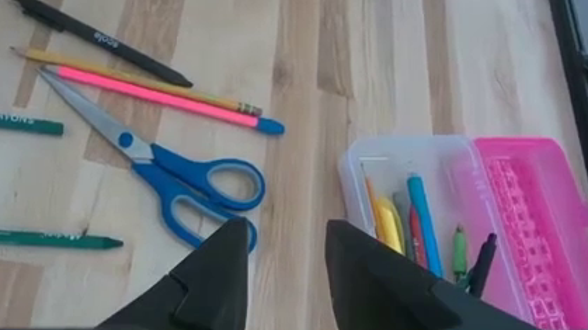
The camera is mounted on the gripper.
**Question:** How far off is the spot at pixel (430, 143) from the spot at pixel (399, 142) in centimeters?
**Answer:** about 3.3 cm

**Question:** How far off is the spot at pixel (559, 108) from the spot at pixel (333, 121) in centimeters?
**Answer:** about 33.3 cm

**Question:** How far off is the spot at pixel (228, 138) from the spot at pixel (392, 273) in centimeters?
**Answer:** about 28.8 cm

